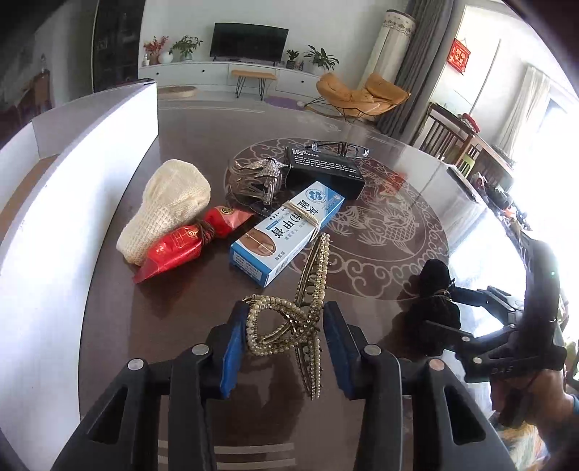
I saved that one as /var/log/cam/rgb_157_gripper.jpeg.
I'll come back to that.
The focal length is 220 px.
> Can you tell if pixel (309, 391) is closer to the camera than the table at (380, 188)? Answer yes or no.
yes
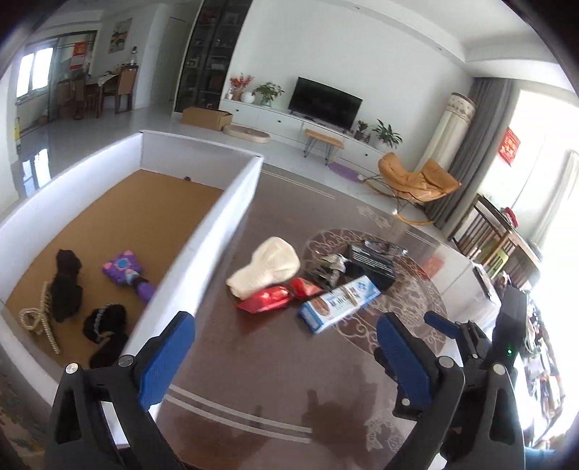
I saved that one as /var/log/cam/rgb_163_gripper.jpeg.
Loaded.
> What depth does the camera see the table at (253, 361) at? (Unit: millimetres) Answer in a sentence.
It's about 222 millimetres away.
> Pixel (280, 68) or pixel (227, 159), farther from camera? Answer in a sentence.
Pixel (280, 68) is deeper.
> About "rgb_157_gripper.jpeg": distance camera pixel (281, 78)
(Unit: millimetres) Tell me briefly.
Estimated at 2048 millimetres.
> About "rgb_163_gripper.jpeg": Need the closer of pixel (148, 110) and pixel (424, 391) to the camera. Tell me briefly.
Pixel (424, 391), I think.
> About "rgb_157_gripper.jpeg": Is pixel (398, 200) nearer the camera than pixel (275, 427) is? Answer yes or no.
no
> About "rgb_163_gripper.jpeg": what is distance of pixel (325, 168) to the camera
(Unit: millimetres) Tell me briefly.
Roughly 2368 millimetres.
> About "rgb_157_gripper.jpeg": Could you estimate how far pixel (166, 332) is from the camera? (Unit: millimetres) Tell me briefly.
146 millimetres.
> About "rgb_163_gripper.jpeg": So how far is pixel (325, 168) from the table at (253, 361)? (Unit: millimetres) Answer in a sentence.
I'd say 2445 millimetres.
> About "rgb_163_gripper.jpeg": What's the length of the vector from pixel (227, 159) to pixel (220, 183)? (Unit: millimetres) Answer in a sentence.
The distance is about 55 millimetres.
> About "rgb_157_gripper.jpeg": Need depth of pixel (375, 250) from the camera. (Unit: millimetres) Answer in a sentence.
The depth is 247 millimetres.
